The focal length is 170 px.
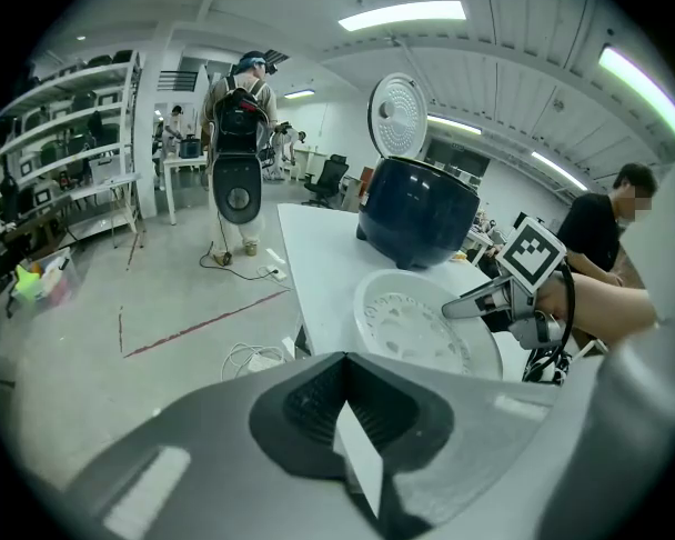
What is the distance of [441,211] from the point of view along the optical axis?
27.6cm

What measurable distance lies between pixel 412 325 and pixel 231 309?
1105 mm

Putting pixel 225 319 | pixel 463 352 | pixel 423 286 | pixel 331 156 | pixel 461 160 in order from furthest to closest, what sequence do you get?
1. pixel 461 160
2. pixel 331 156
3. pixel 225 319
4. pixel 423 286
5. pixel 463 352

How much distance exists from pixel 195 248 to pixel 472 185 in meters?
5.940

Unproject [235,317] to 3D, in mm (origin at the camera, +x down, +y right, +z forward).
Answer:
(293, -633, 938)

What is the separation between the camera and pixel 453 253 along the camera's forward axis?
13.21 inches

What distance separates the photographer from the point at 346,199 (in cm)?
321.8

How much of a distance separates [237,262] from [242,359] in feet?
2.862

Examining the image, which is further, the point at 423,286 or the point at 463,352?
the point at 423,286

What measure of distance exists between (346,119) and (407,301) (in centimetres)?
440.6

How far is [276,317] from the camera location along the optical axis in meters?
1.024

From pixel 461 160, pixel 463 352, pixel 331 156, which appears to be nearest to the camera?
pixel 463 352

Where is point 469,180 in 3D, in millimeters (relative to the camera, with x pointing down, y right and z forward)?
(-2494, 3627, 3579)

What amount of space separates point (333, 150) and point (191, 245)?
142.06 inches

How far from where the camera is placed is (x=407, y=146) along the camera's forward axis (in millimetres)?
439

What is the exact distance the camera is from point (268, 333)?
0.917 m

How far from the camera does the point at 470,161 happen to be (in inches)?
131.52

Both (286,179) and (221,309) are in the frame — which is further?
(286,179)

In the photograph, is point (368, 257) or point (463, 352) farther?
point (368, 257)

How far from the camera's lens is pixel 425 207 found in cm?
28.0

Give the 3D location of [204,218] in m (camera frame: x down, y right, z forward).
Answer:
(-0.670, -1.728, 1.816)

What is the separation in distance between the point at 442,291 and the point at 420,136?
0.523m

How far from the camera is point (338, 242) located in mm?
394
